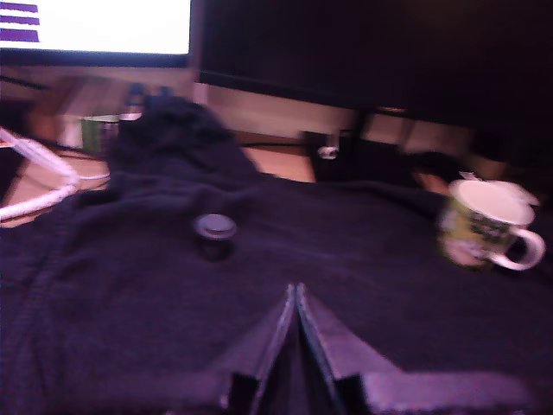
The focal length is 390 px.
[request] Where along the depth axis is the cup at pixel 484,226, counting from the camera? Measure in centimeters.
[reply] 42.1 cm from the camera.
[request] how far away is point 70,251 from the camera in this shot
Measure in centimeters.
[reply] Maybe 32.7 cm.
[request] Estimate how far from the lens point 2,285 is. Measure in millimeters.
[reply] Around 293 mm.
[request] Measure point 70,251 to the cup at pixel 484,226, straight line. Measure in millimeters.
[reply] My estimate is 406 mm.
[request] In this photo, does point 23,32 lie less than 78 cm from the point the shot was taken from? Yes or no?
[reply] yes
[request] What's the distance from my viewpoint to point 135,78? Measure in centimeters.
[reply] About 60.4 cm.
